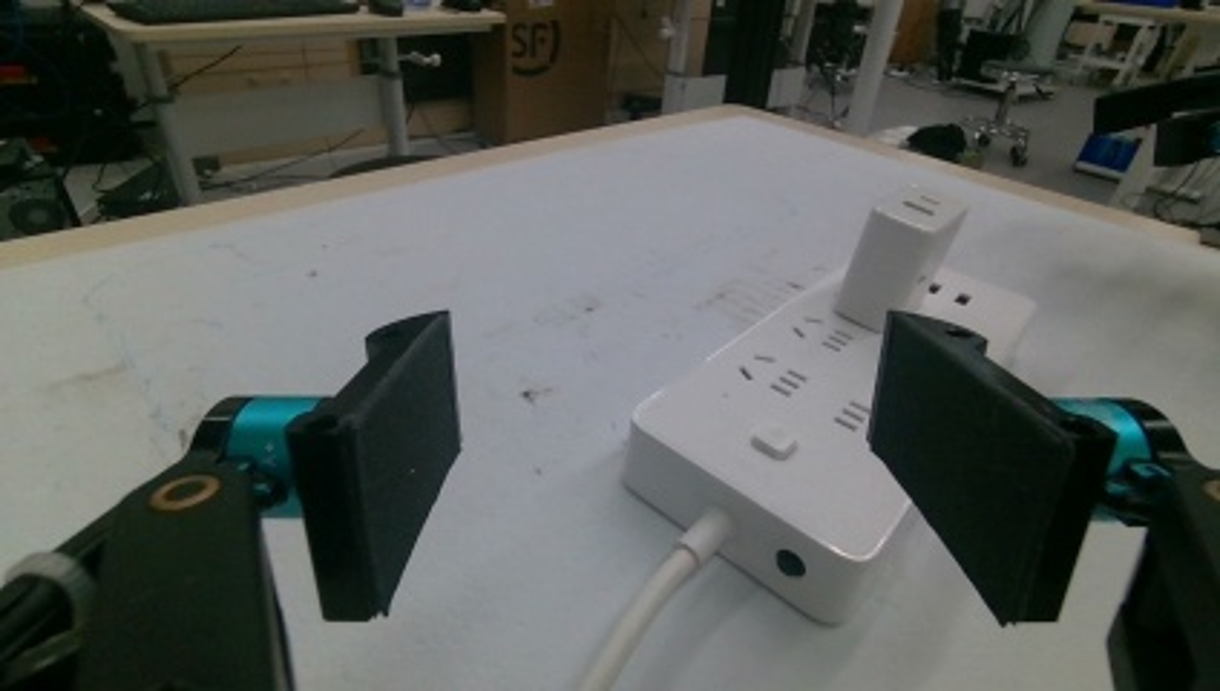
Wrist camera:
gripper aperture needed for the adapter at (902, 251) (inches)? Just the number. 1.3
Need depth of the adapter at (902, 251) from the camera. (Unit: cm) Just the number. 25.0
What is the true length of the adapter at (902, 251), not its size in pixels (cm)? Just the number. 6.3
